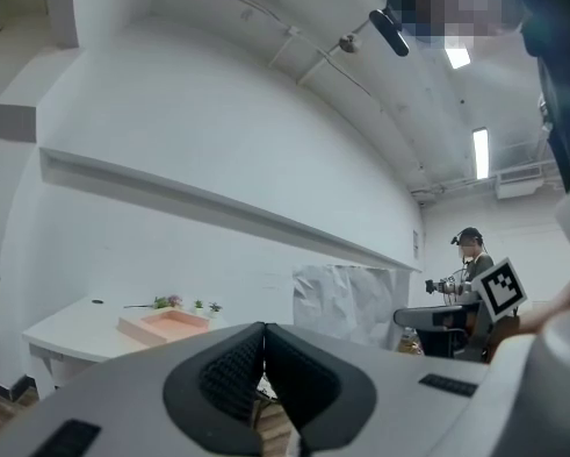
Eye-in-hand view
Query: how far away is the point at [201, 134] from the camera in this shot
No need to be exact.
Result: The point at [201, 134] sits about 96 cm away.
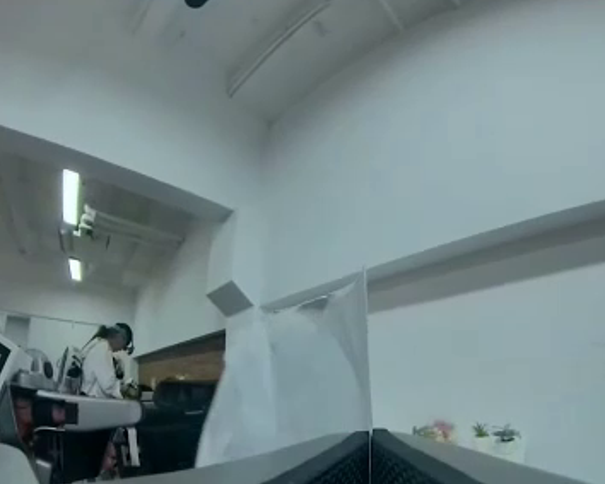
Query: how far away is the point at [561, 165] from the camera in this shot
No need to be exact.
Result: The point at [561, 165] sits about 59 cm away.
